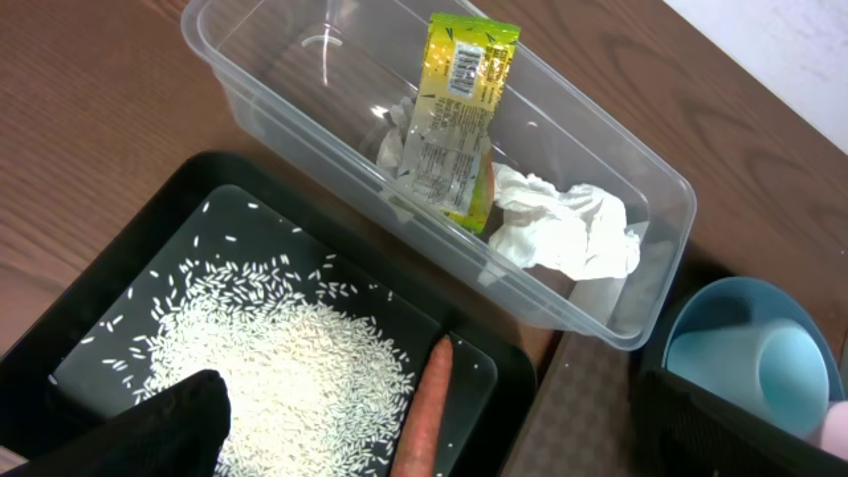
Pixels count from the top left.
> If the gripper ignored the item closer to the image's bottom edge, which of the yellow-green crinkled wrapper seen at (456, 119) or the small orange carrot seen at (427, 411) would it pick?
the yellow-green crinkled wrapper
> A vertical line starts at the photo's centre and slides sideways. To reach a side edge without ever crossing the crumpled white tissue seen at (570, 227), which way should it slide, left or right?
left
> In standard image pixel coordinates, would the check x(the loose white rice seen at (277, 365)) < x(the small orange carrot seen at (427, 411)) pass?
yes
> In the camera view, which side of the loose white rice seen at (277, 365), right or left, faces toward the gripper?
right
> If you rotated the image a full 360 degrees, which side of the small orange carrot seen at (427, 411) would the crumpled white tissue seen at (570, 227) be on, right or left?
right
